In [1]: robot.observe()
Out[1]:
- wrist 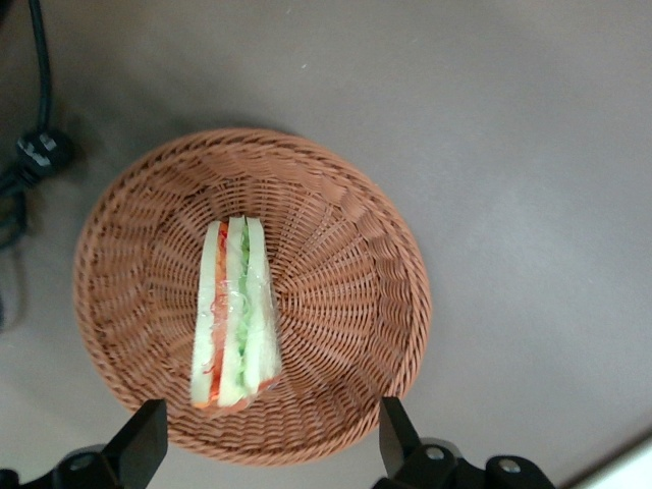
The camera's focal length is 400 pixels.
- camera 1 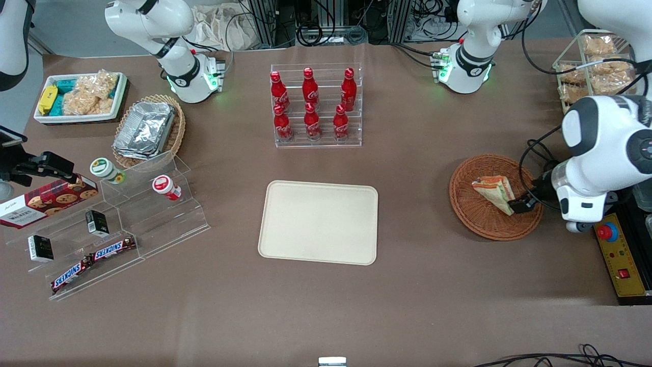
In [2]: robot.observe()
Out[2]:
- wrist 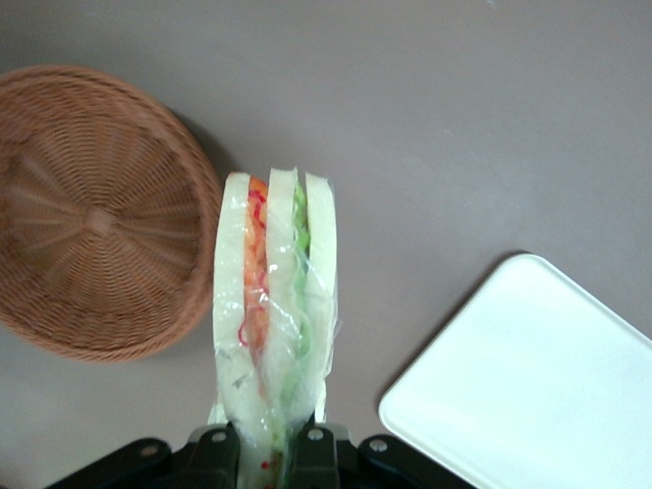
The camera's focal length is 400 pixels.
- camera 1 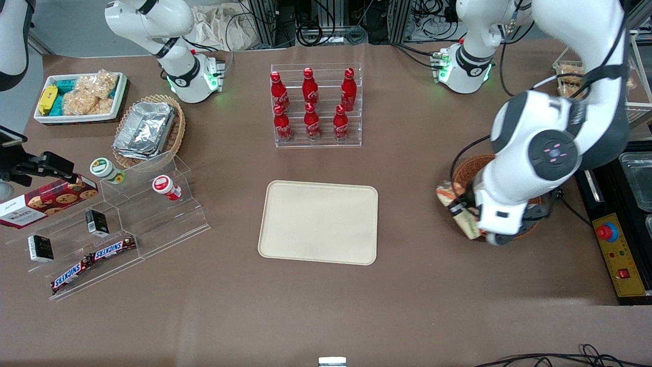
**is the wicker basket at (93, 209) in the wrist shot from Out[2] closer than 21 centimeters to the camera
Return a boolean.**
false

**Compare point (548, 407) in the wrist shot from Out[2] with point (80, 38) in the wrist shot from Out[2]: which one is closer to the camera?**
point (80, 38) in the wrist shot from Out[2]

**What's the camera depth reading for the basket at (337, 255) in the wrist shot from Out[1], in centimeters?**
34.6 centimeters

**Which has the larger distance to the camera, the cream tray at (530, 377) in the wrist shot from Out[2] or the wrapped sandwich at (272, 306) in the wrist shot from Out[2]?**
the cream tray

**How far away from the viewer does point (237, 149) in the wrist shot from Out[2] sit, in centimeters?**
41.0 centimeters

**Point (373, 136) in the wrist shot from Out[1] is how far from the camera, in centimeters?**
33.7 centimeters

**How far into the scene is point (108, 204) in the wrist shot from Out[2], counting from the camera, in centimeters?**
41.3 centimeters

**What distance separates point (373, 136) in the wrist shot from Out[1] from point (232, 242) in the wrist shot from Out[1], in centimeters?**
14.8 centimeters

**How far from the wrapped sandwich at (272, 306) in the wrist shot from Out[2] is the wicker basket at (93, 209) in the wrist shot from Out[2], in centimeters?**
37.5 centimeters

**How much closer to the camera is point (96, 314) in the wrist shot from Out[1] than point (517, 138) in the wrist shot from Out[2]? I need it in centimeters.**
6.1 centimeters

